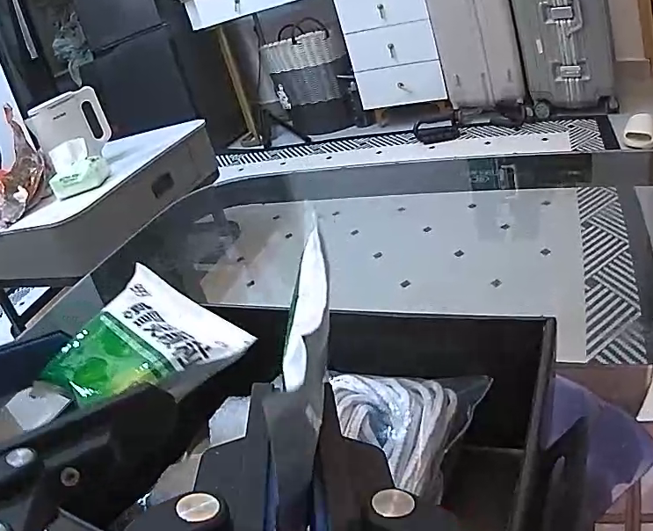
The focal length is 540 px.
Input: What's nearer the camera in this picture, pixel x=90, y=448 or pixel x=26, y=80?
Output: pixel x=90, y=448
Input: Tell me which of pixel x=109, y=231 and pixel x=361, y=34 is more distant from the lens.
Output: pixel x=361, y=34
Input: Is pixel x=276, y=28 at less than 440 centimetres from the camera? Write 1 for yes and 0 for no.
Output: 1
